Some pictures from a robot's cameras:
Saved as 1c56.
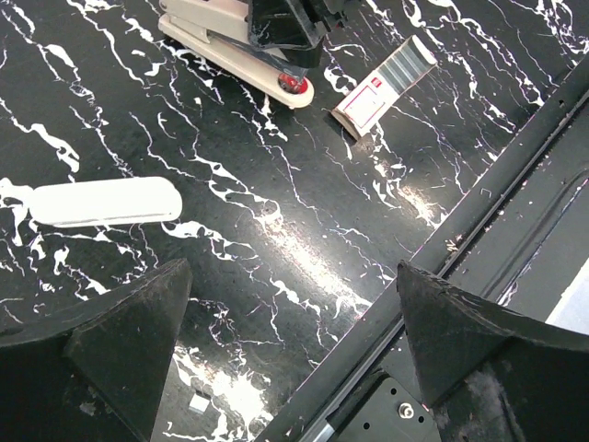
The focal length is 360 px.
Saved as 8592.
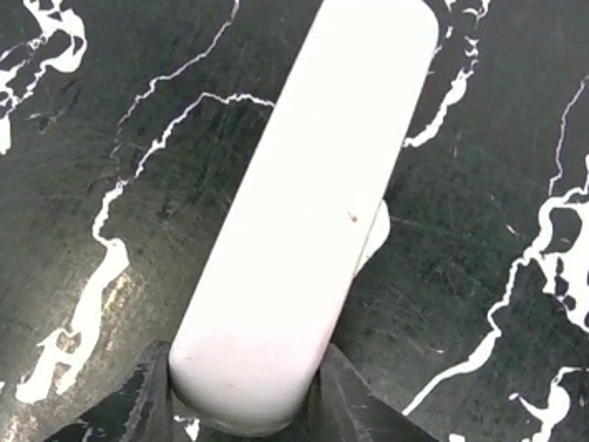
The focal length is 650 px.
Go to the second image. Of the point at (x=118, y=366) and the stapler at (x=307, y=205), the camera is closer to the stapler at (x=307, y=205).
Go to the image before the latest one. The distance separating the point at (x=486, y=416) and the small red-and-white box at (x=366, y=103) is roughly 32.9 centimeters.
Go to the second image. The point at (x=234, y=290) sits 12.4 centimeters from the camera.
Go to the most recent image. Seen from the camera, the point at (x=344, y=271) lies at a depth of 12.8 centimeters.
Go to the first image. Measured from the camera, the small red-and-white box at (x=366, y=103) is 36.3 centimeters away.
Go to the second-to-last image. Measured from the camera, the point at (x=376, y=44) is 39.0 centimeters away.
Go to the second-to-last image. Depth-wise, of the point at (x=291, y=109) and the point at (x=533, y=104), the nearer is the point at (x=291, y=109).
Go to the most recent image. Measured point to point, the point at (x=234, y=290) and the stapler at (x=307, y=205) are 2.3 centimeters apart.
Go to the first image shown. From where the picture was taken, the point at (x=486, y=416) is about 8.0 centimeters away.
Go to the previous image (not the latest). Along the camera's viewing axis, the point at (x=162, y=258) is 31.4 centimeters out.
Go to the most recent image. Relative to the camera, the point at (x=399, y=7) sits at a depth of 14.1 centimeters.
